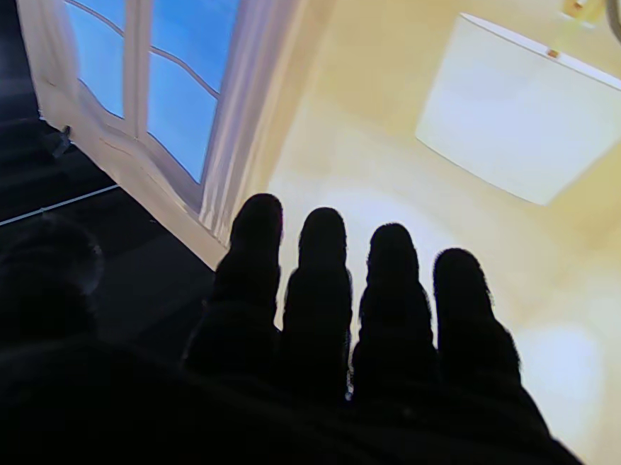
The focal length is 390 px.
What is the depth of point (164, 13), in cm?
70.6
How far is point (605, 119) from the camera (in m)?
0.447
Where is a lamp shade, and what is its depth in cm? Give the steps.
Location: (519, 112)
Edge pixels: (436, 76), (604, 154)
Apparent size = √((604 - 436)² + (154 - 76)²) = 185 px
Physical size ≈ 22.2 cm
Distance = focal length · physical size / apparent size = 390 · 22.2 / 185 = 46.8 cm
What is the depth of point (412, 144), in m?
0.563
